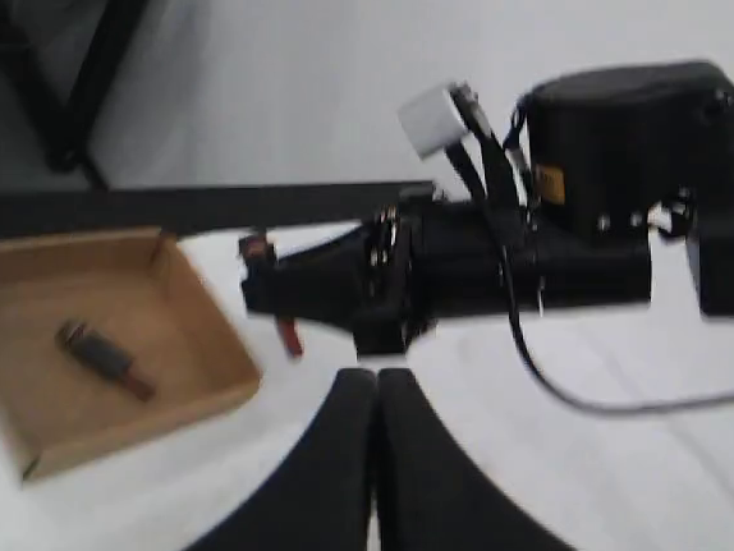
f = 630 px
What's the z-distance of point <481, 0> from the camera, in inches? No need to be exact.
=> 30in
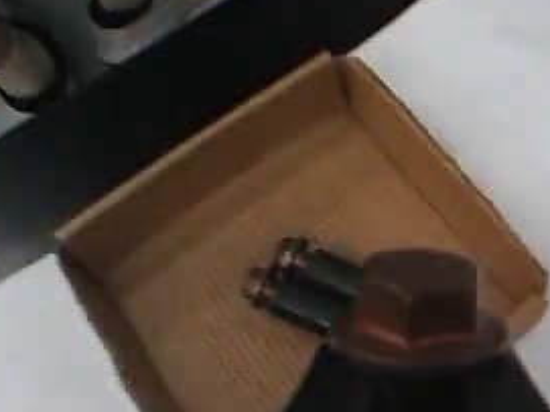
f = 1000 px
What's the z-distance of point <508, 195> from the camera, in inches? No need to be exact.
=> 19in
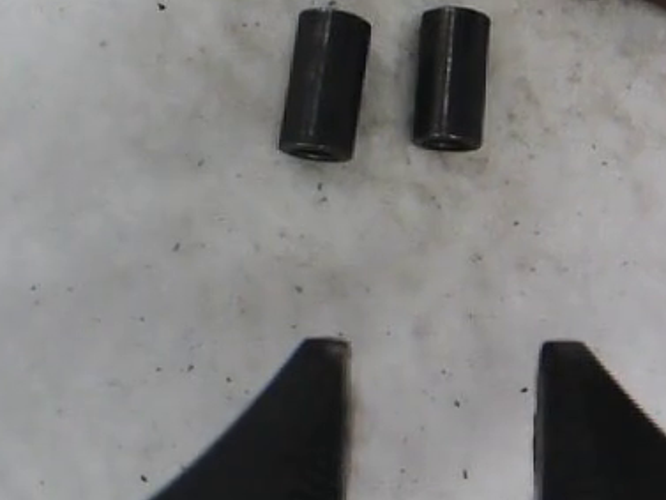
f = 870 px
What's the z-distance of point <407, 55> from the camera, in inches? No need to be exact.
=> 9in
